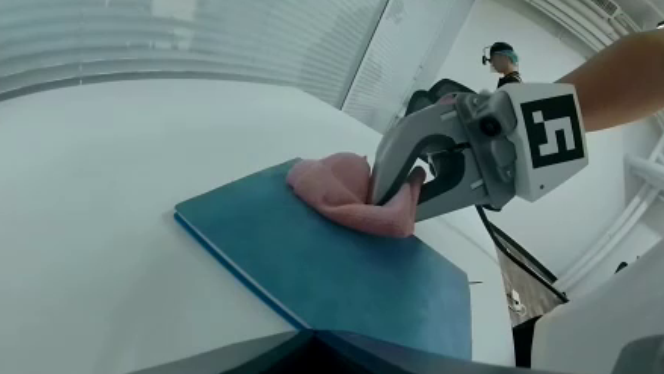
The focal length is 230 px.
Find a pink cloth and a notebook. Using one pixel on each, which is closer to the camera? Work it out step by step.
Pink cloth: at (335, 183), depth ≈ 18.6 cm
Notebook: at (325, 274), depth ≈ 14.3 cm
Depths: 14.3 < 18.6
Answer: notebook
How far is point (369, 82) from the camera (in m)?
1.026
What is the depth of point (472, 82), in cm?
222.1
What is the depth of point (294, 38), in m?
0.513
